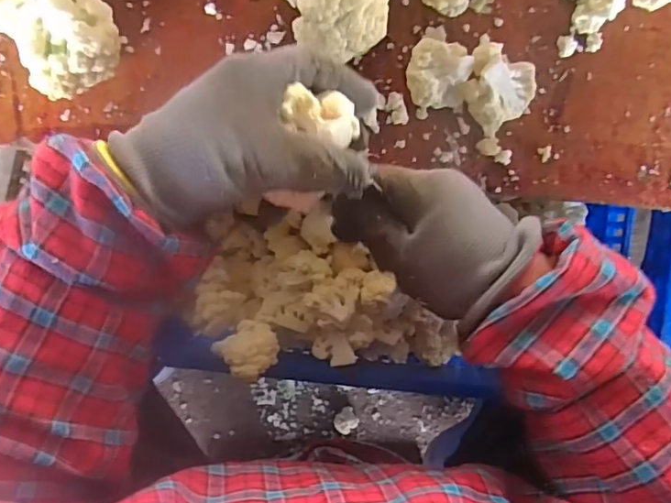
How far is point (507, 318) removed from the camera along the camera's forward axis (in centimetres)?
26.4

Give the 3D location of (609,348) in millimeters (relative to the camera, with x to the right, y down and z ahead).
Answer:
(129, 46, 257)

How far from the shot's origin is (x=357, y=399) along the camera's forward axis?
31.17 inches

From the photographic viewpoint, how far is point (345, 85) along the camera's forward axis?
0.300 meters

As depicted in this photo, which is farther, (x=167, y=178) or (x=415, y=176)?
(x=415, y=176)

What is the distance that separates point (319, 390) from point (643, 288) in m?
0.569

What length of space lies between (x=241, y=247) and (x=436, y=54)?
0.273 metres

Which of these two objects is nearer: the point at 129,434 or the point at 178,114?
the point at 178,114

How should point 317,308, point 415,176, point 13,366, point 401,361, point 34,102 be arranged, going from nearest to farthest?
point 13,366 → point 415,176 → point 34,102 → point 317,308 → point 401,361

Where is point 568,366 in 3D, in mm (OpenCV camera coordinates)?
(109, 54, 254)

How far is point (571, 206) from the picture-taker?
0.578 meters

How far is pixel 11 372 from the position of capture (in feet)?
0.791

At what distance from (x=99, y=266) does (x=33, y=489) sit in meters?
0.110

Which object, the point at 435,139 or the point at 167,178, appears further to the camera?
the point at 435,139

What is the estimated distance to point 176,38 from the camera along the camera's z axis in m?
0.403

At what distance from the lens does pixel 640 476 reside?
10.22 inches

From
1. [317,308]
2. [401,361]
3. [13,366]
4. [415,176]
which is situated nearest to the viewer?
[13,366]

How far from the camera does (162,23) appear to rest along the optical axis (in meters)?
0.402

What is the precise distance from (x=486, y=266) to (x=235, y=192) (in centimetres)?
12.6

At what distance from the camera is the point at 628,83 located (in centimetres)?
42.5

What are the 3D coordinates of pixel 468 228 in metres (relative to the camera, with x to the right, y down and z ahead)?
(0.066, -0.011, 0.271)

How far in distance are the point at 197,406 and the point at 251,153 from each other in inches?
23.69

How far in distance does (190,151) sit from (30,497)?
6.92 inches
